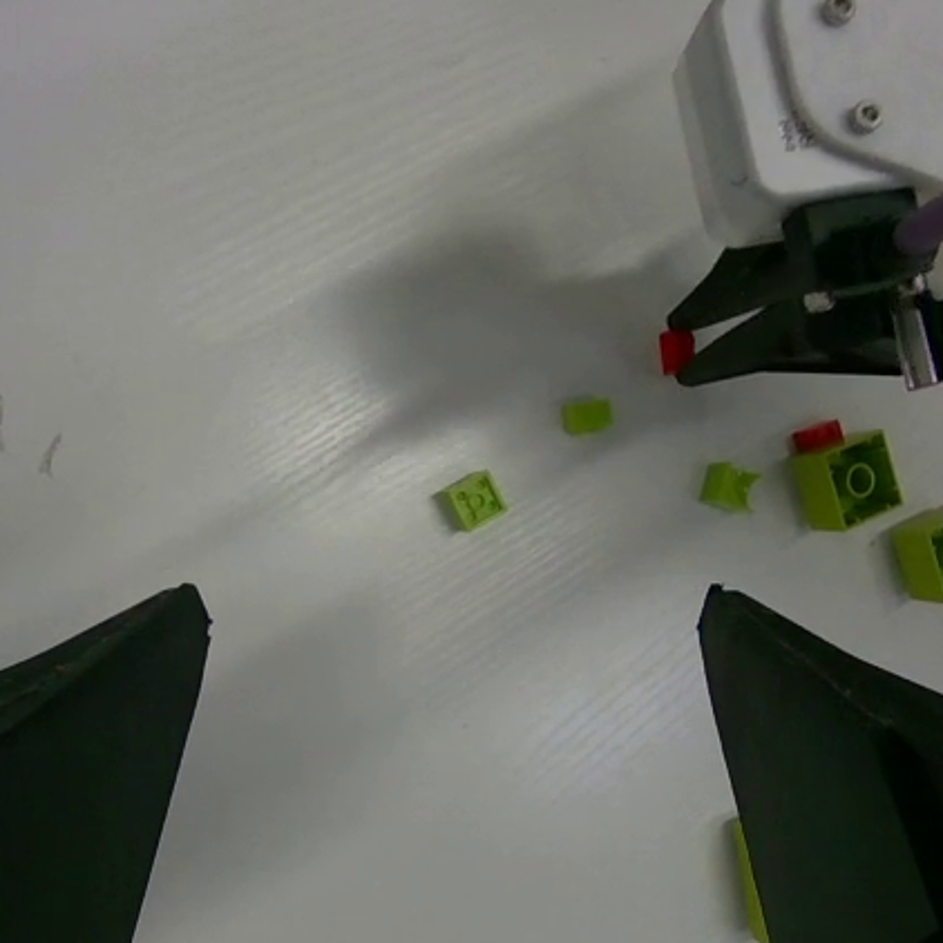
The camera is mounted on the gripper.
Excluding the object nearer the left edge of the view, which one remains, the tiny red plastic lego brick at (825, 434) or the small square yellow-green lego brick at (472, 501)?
The tiny red plastic lego brick.

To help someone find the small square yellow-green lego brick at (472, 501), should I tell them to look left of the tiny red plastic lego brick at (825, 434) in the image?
Yes.

